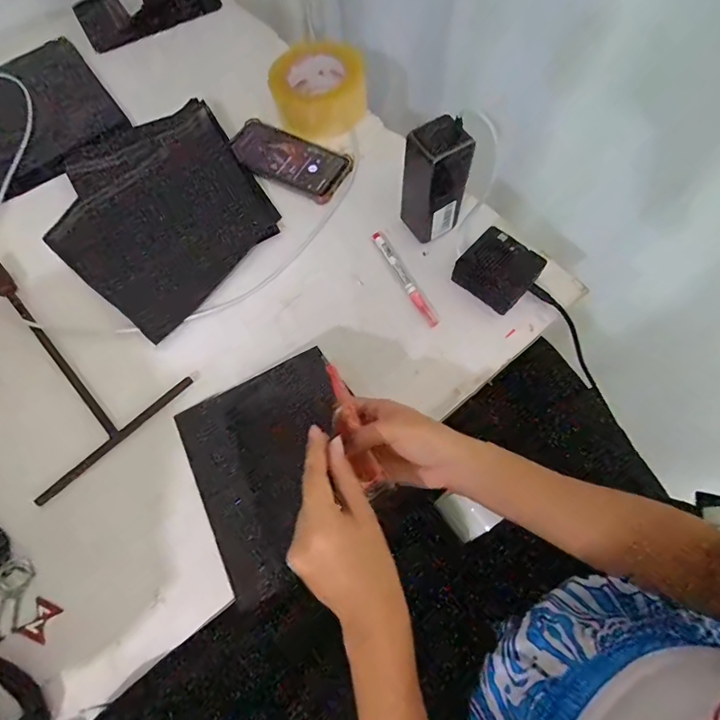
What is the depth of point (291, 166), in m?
0.589
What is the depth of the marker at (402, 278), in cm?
52.1
